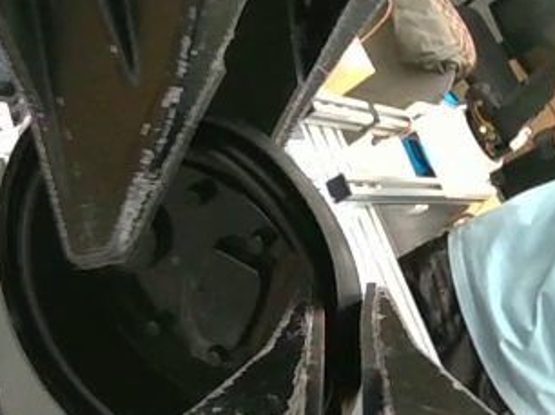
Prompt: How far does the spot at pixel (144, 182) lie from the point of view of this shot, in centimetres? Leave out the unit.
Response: 13.0

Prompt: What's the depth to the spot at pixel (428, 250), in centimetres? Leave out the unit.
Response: 113.9

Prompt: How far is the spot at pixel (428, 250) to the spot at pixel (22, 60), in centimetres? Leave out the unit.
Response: 105.2

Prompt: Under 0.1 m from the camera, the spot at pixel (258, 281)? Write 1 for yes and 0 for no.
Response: 0

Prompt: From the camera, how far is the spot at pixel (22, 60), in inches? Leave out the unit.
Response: 5.2

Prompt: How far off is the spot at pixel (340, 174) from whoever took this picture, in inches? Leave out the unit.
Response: 33.3

